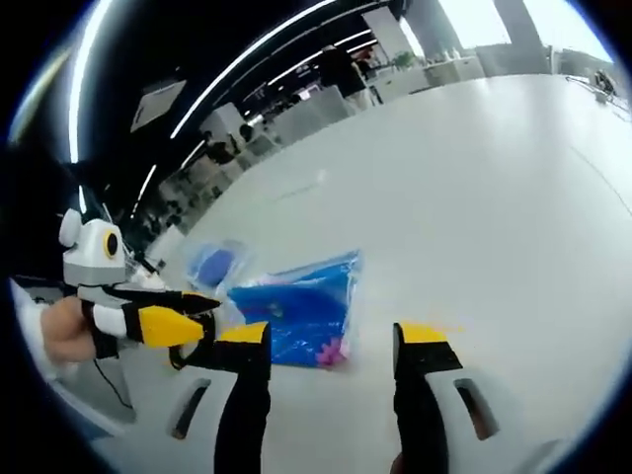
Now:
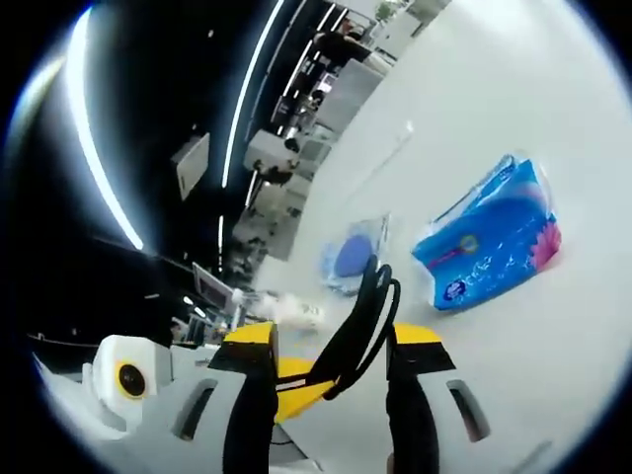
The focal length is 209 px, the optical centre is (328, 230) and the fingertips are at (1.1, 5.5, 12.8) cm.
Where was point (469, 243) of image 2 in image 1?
[276, 310]
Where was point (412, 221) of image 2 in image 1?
[262, 263]
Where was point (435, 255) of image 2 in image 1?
[248, 304]
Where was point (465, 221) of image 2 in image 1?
[278, 290]
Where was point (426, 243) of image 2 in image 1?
[241, 291]
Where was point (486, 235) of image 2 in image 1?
[291, 311]
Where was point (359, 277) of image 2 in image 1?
[209, 289]
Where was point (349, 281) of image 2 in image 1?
[203, 288]
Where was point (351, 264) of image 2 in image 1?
[208, 273]
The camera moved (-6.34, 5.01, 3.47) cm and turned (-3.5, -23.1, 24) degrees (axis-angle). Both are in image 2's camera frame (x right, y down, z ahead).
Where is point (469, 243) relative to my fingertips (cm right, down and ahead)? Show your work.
In image 1: (276, 310)
Lens distortion: too large to triangulate
Depth by eye: about 14.8 cm
Right of the camera: about 11.9 cm
Down from the camera: about 1.1 cm
From the fingertips = (right, down, depth) - fingertips = (11.9, 1.1, 14.8) - (1.1, 5.5, 12.8) = (10.8, -4.4, 2.0) cm
Between the fingers? no
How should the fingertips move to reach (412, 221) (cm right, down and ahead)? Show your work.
In image 1: (262, 263)
Lens distortion: too large to triangulate
Depth by eye: about 26.2 cm
Right of the camera: about 11.1 cm
Down from the camera: about -1.1 cm
From the fingertips = (right, down, depth) - fingertips = (11.1, -1.1, 26.2) - (1.1, 5.5, 12.8) = (10.0, -6.6, 13.4) cm
Between the fingers? no
